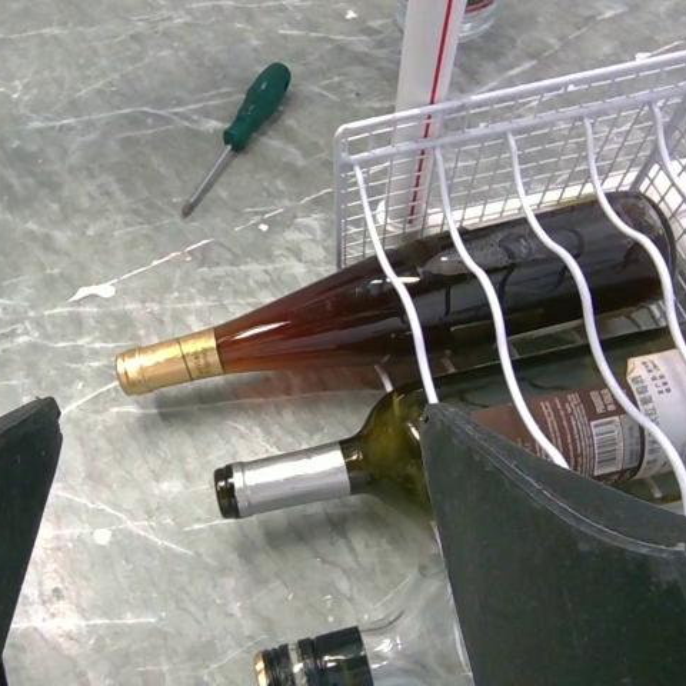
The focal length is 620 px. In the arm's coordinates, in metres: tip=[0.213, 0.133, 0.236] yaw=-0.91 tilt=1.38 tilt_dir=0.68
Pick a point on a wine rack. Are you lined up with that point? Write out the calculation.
Wine rack: at (670, 127)
Spot straight below the gripper: (288, 570)
Offset right in the picture ≈ 0.222 m
Offset up in the picture ≈ 0.214 m
Picture right, in the arm's axes = (cos(yaw), sin(yaw)) = (cos(-0.91), sin(-0.91)) = (0.614, -0.790)
Picture up, in the arm's axes = (-sin(yaw), cos(yaw)) = (0.790, 0.614)
Move = offset right × picture right + offset up × picture up = 0.222 × (0.614, -0.790) + 0.214 × (0.790, 0.614) = (0.305, -0.044) m
Target = tip + move = (0.213, 0.133) + (0.305, -0.044) = (0.518, 0.089) m
Length of the move = √(0.305² + (-0.044)²) = 0.308 m
Lined up (within 0.02 m)? 0.308 ≥ 0.02, so no
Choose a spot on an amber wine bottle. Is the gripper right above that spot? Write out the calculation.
Amber wine bottle: at (335, 325)
Spot straight below the gripper: (288, 570)
Offset right in the picture ≈ 0.032 m
Offset up in the picture ≈ 0.124 m
Picture right, in the arm's axes = (cos(yaw), sin(yaw)) = (cos(-0.91), sin(-0.91)) = (0.614, -0.790)
Picture up, in the arm's axes = (-sin(yaw), cos(yaw)) = (0.790, 0.614)
Move = offset right × picture right + offset up × picture up = 0.032 × (0.614, -0.790) + 0.124 × (0.790, 0.614) = (0.118, 0.051) m
Target = tip + move = (0.213, 0.133) + (0.118, 0.051) = (0.331, 0.184) m
Length of the move = √(0.118² + 0.051²) = 0.129 m
Lined up (within 0.02 m)? 0.129 ≥ 0.02, so no
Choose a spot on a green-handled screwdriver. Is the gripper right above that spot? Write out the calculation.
Green-handled screwdriver: at (263, 99)
Spot straight below the gripper: (288, 570)
Offset right in the picture ≈ -0.014 m
Offset up in the picture ≈ 0.360 m
Picture right, in the arm's axes = (cos(yaw), sin(yaw)) = (cos(-0.91), sin(-0.91)) = (0.614, -0.790)
Picture up, in the arm's axes = (-sin(yaw), cos(yaw)) = (0.790, 0.614)
Move = offset right × picture right + offset up × picture up = -0.014 × (0.614, -0.790) + 0.360 × (0.790, 0.614) = (0.276, 0.232) m
Target = tip + move = (0.213, 0.133) + (0.276, 0.232) = (0.489, 0.365) m
Length of the move = √(0.276² + 0.232²) = 0.361 m
Lined up (within 0.02 m)? 0.361 ≥ 0.02, so no
